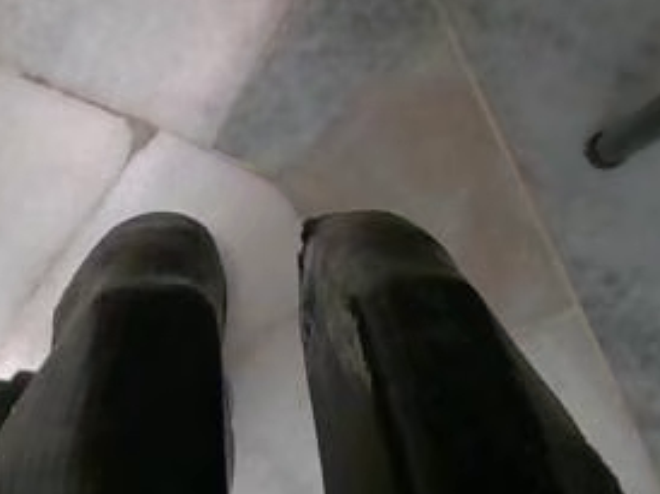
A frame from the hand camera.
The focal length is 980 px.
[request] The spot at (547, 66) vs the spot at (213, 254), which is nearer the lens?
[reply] The spot at (213, 254)
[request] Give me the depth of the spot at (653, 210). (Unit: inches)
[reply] 26.8 inches
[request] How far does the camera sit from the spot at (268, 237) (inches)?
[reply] 25.5 inches
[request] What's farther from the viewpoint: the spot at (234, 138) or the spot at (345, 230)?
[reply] The spot at (234, 138)
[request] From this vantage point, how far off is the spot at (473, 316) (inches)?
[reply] 2.9 inches
